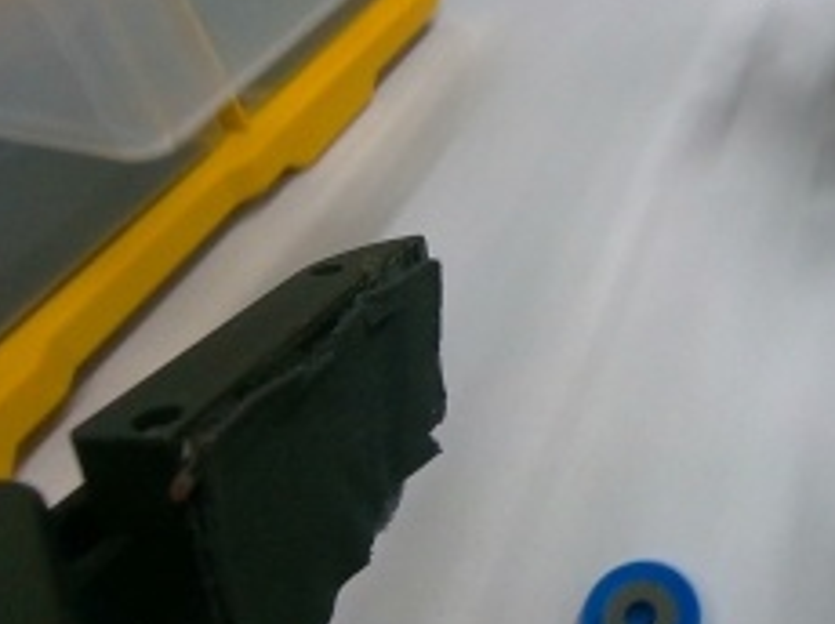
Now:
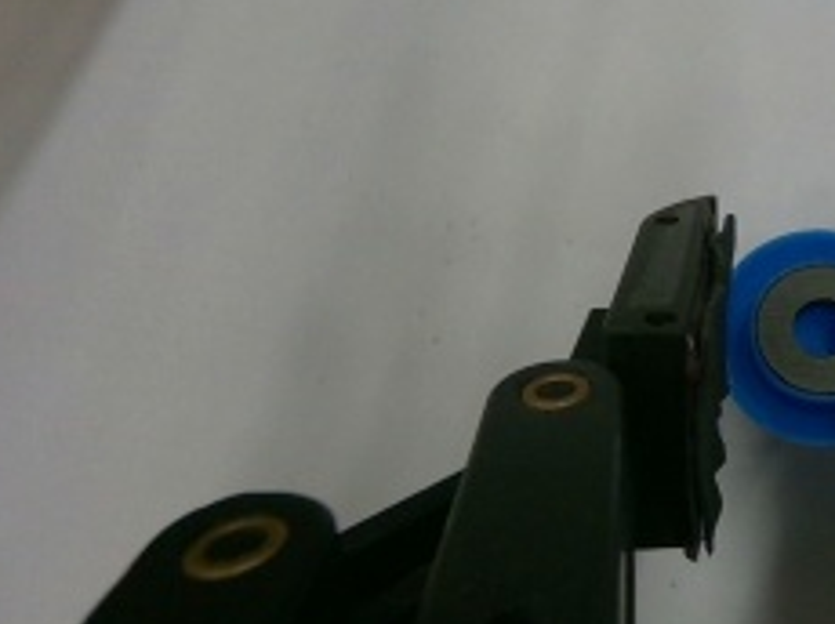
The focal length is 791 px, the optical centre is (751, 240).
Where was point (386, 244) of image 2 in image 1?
[421, 538]
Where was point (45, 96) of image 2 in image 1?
hidden
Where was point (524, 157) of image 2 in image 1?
[521, 485]
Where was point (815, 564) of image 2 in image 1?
out of view
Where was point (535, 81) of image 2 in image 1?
[537, 432]
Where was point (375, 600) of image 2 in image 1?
on the gripper
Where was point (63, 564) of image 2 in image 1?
out of view
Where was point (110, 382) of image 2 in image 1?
hidden
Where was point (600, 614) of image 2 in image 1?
on the gripper
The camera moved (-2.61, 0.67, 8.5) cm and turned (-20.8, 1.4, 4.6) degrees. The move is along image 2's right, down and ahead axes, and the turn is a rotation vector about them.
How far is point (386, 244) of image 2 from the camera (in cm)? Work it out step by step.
Match in image 1: (421, 538)
Lens distortion: small
Corrected for the turn = (421, 538) rotated by (20.8, -1.4, -4.6) degrees = (434, 264)
Parallax in x = 434 - 386 = 48 px
Pixels from centre = 434 - 751 = -317 px
Depth = (focal length × move right - pixels from centre × move ahead) / parallax = (791 × (-2.61) - (-317) × 8.5) / 48 = (-2064.51 - (-2694.5)) / 48 = 629.99 / 48 = 13.1 cm
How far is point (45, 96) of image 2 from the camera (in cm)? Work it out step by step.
Match in image 1: hidden, so can't triangulate
Estimated depth ≈ 15.0 cm
